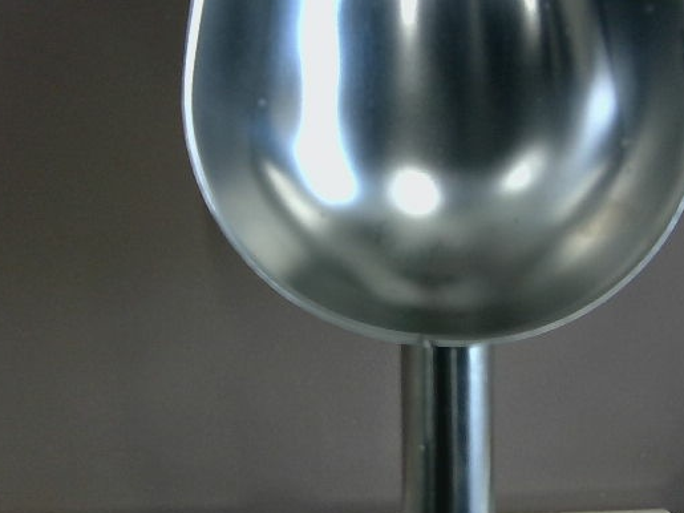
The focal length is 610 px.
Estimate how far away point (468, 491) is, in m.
0.11
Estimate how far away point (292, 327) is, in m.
0.21
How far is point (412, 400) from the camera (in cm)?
11.2
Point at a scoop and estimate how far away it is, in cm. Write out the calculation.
Pixel: (445, 110)
Endpoints: (225, 233), (668, 233)
Size in the image = 668 - 225 = 443 px
Actual size ≈ 9.2 cm
Depth = focal length × actual size / size in the image = 610 × 9.2 / 443 = 12.7 cm
